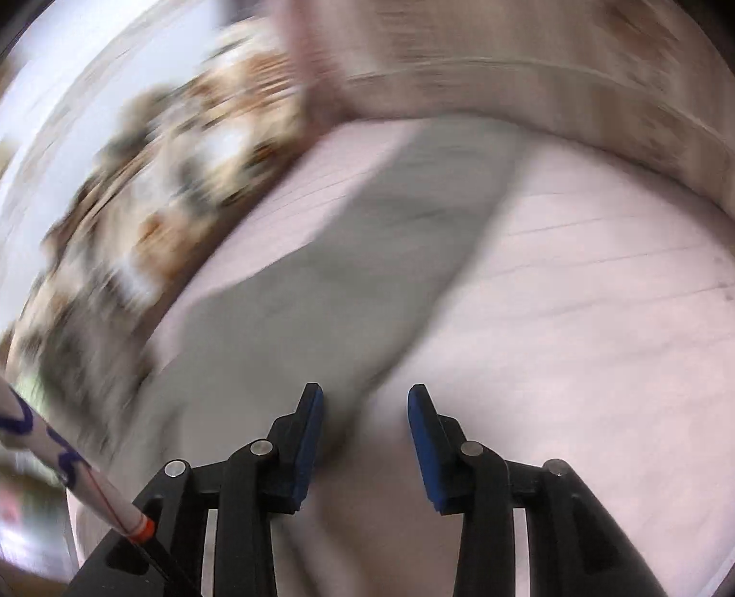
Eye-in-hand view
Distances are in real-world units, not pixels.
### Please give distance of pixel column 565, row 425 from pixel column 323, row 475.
0.137 m

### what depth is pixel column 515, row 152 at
0.221 m

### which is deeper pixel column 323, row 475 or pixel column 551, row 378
pixel column 323, row 475

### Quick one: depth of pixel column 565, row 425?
0.110 m

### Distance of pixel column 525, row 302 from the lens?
0.155 m

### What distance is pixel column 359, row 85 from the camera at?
0.372 m

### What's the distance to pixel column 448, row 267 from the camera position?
0.193 m

